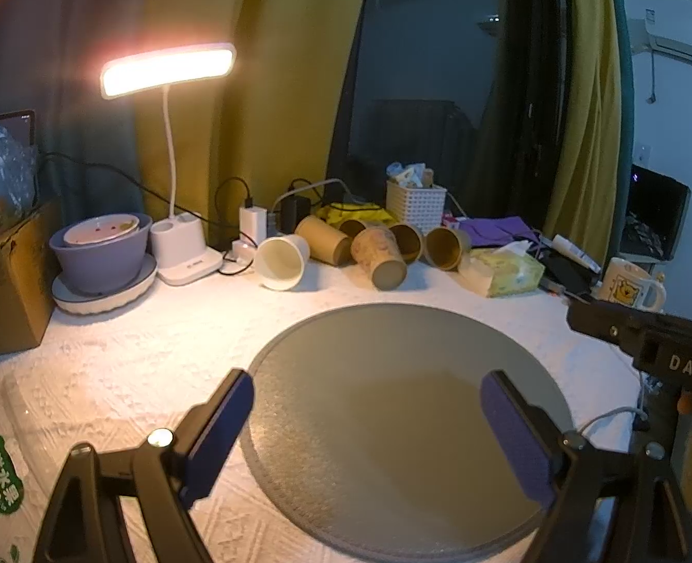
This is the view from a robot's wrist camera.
<question>For this image, determine the depth of the surface at (398, 512). Give it in millimeters. A rough figure will do. Format: JSON</question>
<answer>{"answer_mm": 164}</answer>
<question>camera to the surface at (284, 543) distance pls
Give it in millimeters. A rough figure will do. Format: JSON</question>
<answer>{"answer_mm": 141}</answer>
<question>What depth does the camera see the surface at (171, 415) at (millimeters)? A rough figure will do. Format: JSON</question>
<answer>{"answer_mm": 216}</answer>
<question>Please report the distance between the lens and the surface at (458, 226). Give it in millimeters. A rough figure will do. Format: JSON</question>
<answer>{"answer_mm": 644}</answer>
<question>Quick one: depth of the surface at (327, 141) (millimeters)? A rough figure will do. Format: JSON</question>
<answer>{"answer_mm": 545}</answer>
<question>Kindly provide the distance between the surface at (327, 141) and the surface at (458, 226). Give it in millimeters. A rough figure will do. Format: JSON</question>
<answer>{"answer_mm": 325}</answer>
<question>What's the z-distance of the surface at (483, 187) from the camera (millimeters)? A rough figure will do. Format: JSON</question>
<answer>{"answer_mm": 1102}</answer>
<question>Quick one: depth of the surface at (448, 101) (millimeters)? A rough figure will do. Format: JSON</question>
<answer>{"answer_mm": 809}</answer>
